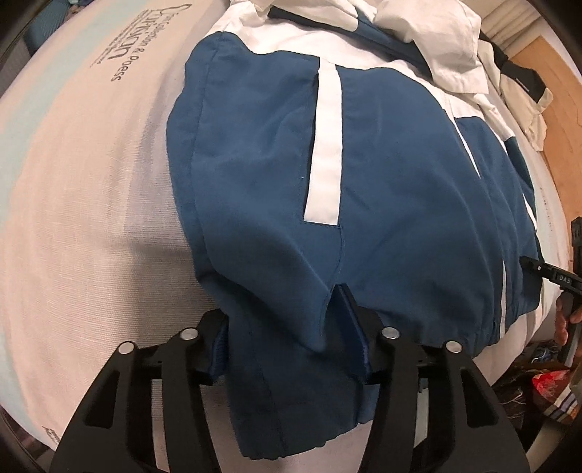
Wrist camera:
In this image, the depth of the surface at (284, 359) is roughly 98 mm.
The actual distance between the surface at (387, 191) and the surface at (284, 359) is close to 111 mm.
The surface at (419, 113) has a depth from the camera of 149 mm.
In this image, the depth of the surface at (387, 320) is roughly 118 mm.
Comparing the surface at (387, 191) with the surface at (320, 298), the object at greater depth is the surface at (387, 191).
The surface at (309, 369) sits 98 mm from the camera.
Relative to the camera, the surface at (310, 308) sits at a depth of 100 mm.
The surface at (320, 298) and the surface at (419, 113) sit about 174 mm from each other.
